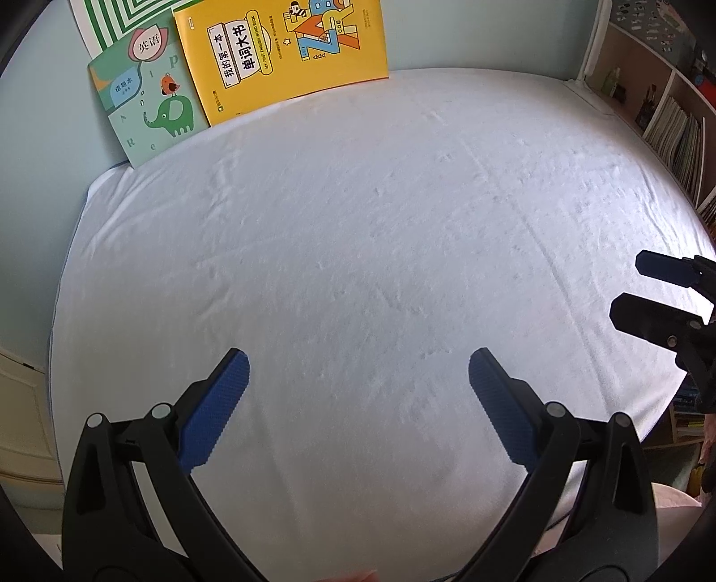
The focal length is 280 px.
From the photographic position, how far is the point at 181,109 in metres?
0.329

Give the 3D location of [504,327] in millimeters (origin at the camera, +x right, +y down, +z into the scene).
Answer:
(119, 38, 205)

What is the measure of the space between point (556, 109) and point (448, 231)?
1.469 feet

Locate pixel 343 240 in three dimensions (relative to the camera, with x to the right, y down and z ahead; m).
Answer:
(-0.015, -0.037, 0.250)

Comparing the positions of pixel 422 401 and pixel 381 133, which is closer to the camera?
pixel 422 401

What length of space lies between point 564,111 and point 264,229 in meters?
0.610

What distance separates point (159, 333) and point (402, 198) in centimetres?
28.3

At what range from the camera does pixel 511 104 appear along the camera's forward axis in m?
0.366

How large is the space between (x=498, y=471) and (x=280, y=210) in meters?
0.311

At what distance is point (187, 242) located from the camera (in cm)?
26.5

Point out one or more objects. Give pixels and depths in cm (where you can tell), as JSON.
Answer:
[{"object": "green elephant book", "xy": [147, 113]}, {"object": "white cloth", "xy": [358, 223], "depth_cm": 25.8}, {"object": "bookshelf", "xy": [663, 113]}, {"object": "yellow word book", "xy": [287, 49], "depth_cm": 31.9}]

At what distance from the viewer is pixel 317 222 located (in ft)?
0.858

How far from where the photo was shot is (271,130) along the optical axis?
34.6 cm

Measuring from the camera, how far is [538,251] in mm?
233

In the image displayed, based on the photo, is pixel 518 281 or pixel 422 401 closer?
pixel 422 401

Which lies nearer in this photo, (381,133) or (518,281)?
(518,281)

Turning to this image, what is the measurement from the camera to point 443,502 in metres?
0.148

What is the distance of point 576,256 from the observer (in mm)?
227
